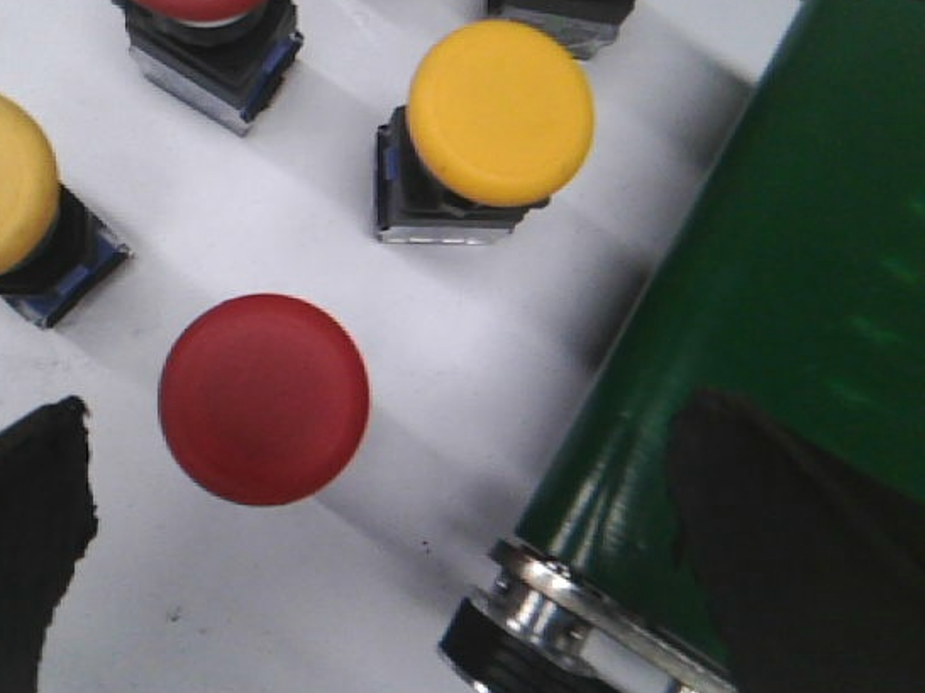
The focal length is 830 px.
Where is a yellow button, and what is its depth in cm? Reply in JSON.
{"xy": [502, 105], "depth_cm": 16.5}
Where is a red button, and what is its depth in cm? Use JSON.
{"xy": [265, 382], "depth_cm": 15.0}
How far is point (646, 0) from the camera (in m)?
0.26
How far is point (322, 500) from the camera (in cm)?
22.1
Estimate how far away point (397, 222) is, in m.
0.21
